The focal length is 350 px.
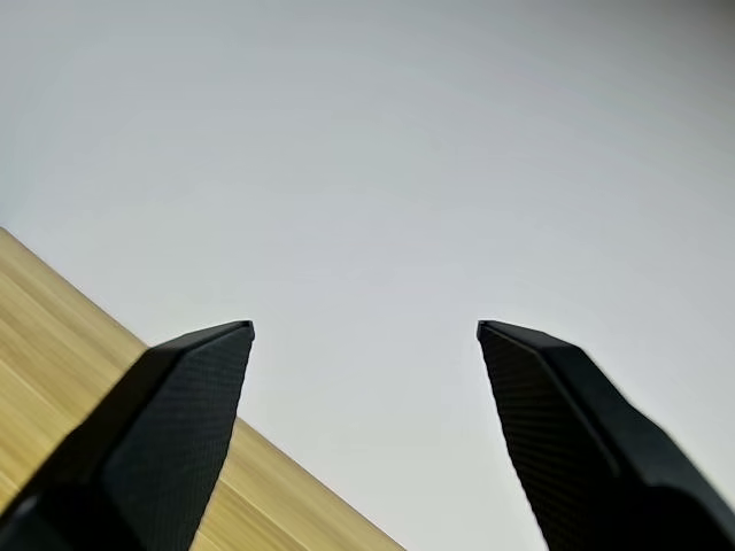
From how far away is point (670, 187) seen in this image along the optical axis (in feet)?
2.07

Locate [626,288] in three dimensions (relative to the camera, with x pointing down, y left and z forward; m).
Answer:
(-0.016, -0.465, 0.629)

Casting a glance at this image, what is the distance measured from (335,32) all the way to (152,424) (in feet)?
2.83

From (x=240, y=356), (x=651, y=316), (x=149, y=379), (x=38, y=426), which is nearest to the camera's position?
(x=149, y=379)

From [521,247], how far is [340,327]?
14.94 inches

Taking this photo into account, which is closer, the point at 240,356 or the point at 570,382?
the point at 570,382

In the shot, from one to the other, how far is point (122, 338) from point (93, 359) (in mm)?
150

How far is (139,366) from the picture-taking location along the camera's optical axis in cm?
6.6

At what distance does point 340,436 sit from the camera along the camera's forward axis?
0.70 metres

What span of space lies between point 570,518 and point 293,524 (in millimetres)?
569

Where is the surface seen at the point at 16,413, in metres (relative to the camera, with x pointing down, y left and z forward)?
(0.128, 0.387, 0.377)

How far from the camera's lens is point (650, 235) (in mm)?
628

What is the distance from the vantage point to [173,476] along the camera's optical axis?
6.6 centimetres

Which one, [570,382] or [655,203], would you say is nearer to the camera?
[570,382]

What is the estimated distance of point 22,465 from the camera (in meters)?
0.33

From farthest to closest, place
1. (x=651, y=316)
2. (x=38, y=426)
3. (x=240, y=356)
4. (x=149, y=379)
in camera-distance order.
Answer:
(x=651, y=316)
(x=38, y=426)
(x=240, y=356)
(x=149, y=379)

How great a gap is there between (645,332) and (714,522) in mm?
738

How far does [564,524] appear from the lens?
6.5 centimetres

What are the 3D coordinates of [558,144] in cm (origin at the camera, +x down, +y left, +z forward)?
(-28.7, -35.6, 65.2)

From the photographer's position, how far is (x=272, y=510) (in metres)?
0.52

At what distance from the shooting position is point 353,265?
0.70 m

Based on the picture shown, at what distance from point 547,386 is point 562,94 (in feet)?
2.58
